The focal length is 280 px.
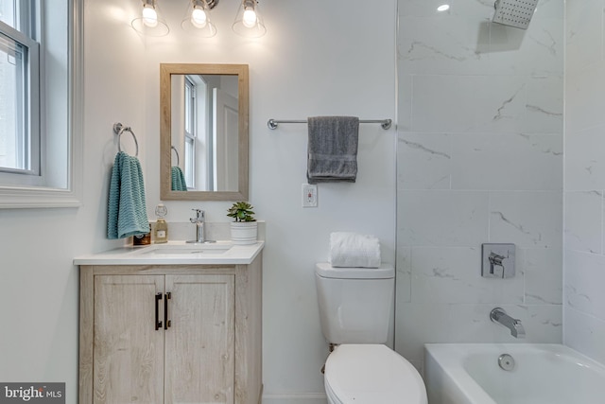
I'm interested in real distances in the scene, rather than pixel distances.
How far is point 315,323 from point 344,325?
0.24 metres

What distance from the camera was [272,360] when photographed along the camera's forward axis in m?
1.54

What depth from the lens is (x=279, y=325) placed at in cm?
154

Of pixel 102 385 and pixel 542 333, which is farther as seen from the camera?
pixel 542 333

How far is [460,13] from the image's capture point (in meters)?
1.50

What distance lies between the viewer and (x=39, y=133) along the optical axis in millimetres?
1030

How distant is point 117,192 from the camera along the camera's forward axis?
1.29 metres

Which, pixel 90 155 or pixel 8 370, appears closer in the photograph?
pixel 8 370

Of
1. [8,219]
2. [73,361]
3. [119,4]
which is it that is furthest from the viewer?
[119,4]

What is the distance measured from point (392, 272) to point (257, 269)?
0.68 meters

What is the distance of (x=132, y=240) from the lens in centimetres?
146

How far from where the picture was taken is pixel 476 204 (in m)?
1.50

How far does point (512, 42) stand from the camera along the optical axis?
150cm

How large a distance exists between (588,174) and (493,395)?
1170mm

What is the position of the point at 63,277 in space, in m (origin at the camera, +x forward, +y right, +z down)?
(1.04, -0.90, 0.28)

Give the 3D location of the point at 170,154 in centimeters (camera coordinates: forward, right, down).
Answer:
(155, -74, -27)

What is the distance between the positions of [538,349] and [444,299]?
507 millimetres

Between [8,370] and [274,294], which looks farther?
[274,294]

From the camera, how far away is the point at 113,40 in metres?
1.31

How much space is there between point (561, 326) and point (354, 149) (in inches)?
57.6

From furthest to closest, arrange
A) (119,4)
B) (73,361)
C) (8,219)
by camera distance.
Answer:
1. (119,4)
2. (73,361)
3. (8,219)

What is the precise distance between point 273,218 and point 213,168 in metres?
0.44

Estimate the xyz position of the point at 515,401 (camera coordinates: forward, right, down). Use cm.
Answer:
(136, 105, 98)
